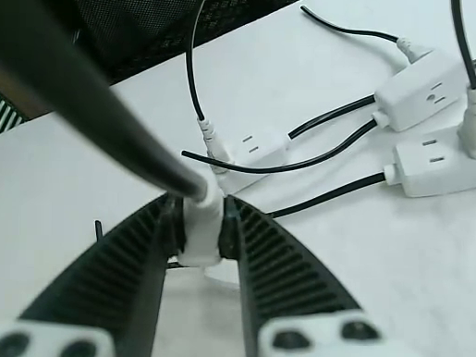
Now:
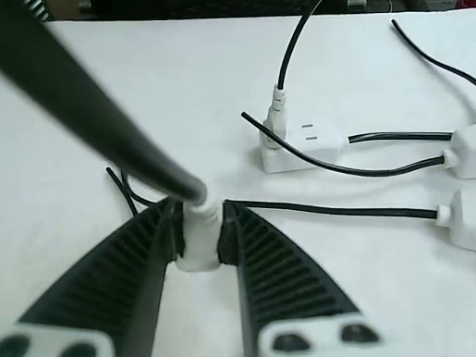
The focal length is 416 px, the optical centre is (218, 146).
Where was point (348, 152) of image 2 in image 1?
[294, 147]
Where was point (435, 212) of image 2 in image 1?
[382, 173]
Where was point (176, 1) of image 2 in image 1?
[121, 61]
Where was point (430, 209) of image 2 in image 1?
[377, 173]
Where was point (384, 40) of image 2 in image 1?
[300, 28]
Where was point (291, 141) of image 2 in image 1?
[237, 160]
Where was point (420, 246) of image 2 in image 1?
[380, 210]
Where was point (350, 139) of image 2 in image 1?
[291, 135]
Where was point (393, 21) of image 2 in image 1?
[302, 8]
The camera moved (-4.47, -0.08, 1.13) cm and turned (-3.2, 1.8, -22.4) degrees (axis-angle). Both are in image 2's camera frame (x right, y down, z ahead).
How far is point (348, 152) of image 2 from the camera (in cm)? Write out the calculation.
Same point in image 1: (294, 147)
Lens distortion: small
Without the rotation = (294, 147) rotated by (3.2, -1.8, 22.4) degrees = (279, 151)
Parallax in x = 279 - 348 = -69 px
Pixels from centre = 279 - 218 = 61 px
Depth = (focal length * move right - pixels from centre * move ahead) / parallax = (416 * (-4.47) - 61 * 1.13) / (-69) = (-1859.52 - 68.93) / (-69) = -1928.45 / (-69) = 27.9 cm
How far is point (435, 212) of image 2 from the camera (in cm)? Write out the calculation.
Same point in image 1: (382, 173)
Lens distortion: small
Without the rotation = (382, 173) rotated by (3.2, -1.8, 22.4) degrees = (349, 207)
Parallax in x = 349 - 435 = -86 px
Pixels from centre = 349 - 218 = 131 px
Depth = (focal length * move right - pixels from centre * move ahead) / parallax = (416 * (-4.47) - 131 * 1.13) / (-86) = (-1859.52 - 148.03) / (-86) = -2007.55 / (-86) = 23.3 cm
